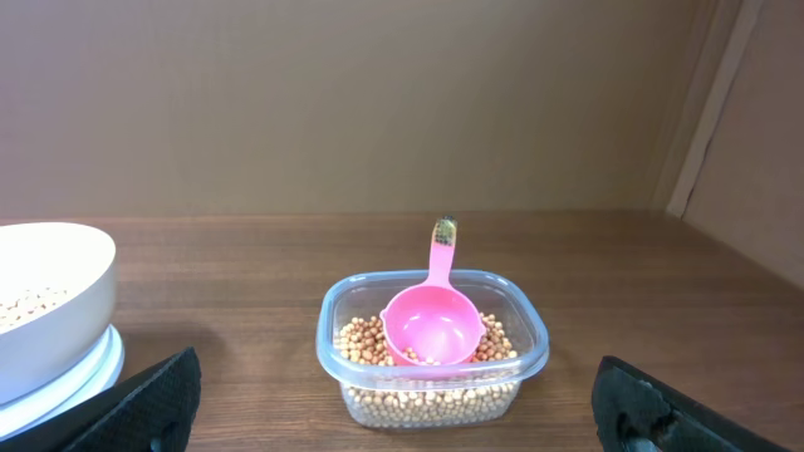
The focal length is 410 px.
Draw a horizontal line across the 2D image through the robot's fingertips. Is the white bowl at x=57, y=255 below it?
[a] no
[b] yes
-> [a] no
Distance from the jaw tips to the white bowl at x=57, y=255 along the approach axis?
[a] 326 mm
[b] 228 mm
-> [b] 228 mm
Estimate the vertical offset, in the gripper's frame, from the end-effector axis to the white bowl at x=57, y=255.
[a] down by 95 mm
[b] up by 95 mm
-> [a] down by 95 mm
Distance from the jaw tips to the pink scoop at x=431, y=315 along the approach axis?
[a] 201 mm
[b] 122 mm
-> [a] 201 mm
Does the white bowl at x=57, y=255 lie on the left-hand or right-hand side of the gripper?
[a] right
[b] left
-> [b] left
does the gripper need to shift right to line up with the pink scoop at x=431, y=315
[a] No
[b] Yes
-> [b] Yes
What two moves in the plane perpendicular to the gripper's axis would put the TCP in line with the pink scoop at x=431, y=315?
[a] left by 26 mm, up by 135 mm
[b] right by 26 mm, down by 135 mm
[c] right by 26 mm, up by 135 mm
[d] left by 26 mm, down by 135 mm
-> [b] right by 26 mm, down by 135 mm
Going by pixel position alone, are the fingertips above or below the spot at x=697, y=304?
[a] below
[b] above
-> [a] below
